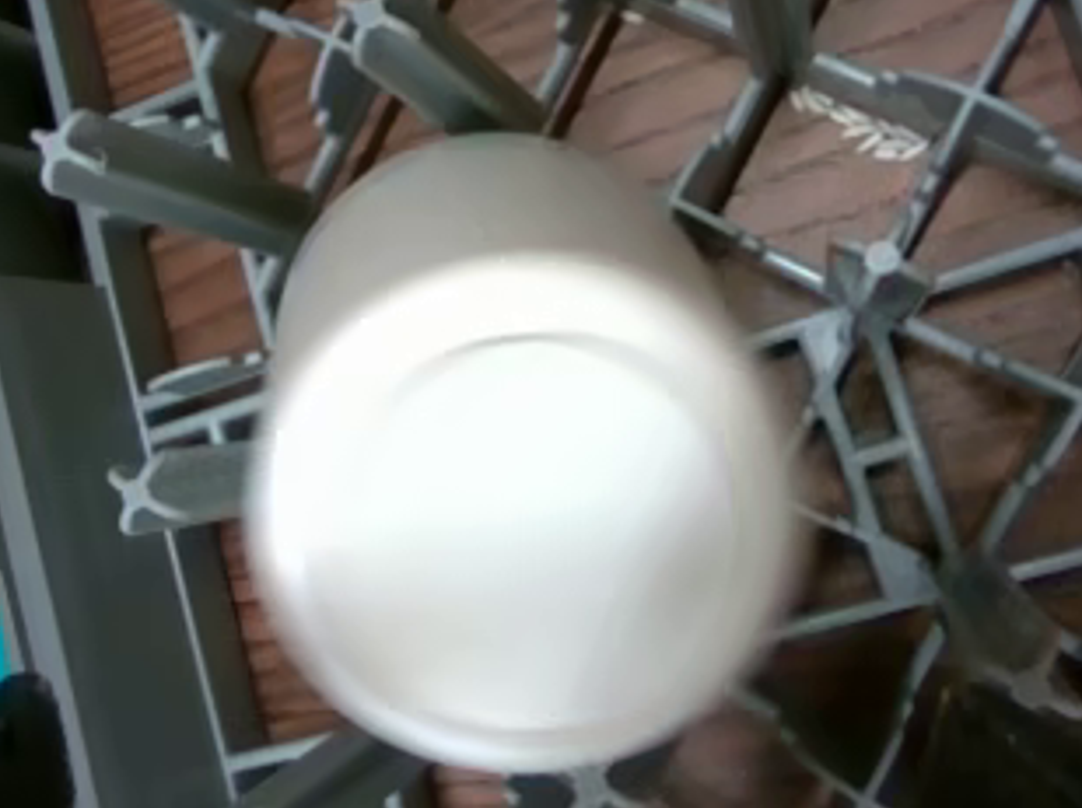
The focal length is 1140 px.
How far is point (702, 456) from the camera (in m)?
0.114
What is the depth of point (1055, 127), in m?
0.208
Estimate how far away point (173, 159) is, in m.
0.186
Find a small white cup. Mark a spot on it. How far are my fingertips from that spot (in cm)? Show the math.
Where the fingertips would meet: at (488, 744), depth ≈ 9.5 cm
Small white cup: at (526, 547), depth ≈ 11.5 cm
Forward = object depth - fingertip depth = 11.5 - 9.5 = 2.0 cm
Right of the fingertips ≈ 0.4 cm
Down from the fingertips ≈ -1.3 cm
Distance = sqrt(forward^2 + right^2 + down^2) = sqrt(2.0^2 + 0.4^2 + (-1.3)^2) = 2.4 cm
